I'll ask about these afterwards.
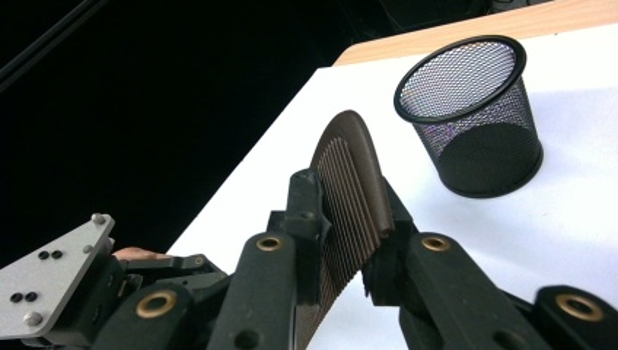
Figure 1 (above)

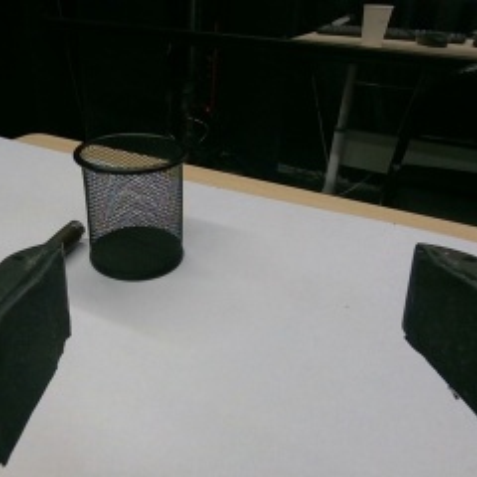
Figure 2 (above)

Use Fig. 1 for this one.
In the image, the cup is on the right.
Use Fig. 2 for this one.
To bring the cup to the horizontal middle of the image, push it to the right.
